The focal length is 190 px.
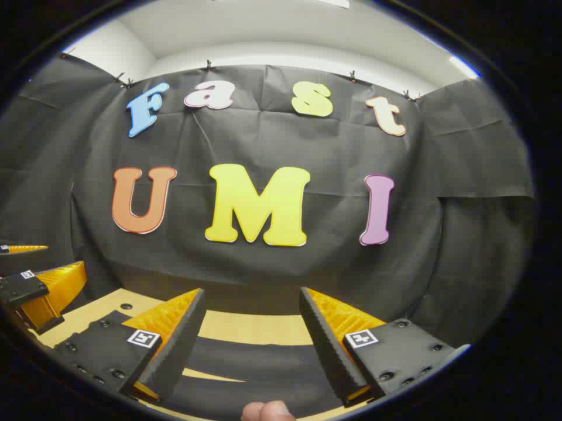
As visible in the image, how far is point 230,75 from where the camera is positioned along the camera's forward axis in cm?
67.2

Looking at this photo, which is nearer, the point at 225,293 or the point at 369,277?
the point at 225,293

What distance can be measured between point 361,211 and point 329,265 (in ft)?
0.849

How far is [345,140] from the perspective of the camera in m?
0.718

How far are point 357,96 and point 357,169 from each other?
0.529 m

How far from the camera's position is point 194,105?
0.631 metres

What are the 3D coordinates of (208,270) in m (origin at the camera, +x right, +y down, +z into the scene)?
(-0.256, 0.247, 0.608)

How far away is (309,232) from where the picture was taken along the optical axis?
65.3cm

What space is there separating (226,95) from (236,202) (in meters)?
0.558

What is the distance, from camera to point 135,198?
59.1 centimetres

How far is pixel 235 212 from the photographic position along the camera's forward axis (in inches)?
24.99

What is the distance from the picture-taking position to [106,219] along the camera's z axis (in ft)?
1.734

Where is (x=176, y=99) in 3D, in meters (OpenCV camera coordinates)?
(-0.452, -0.593, 0.616)

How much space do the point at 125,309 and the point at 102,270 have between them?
0.248 m

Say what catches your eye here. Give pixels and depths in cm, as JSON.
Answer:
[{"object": "tabletop", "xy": [126, 306], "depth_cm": 46.1}]

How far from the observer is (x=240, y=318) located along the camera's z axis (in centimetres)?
61.3

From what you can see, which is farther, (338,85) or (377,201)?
(338,85)

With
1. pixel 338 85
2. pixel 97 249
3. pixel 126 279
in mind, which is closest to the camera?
pixel 97 249
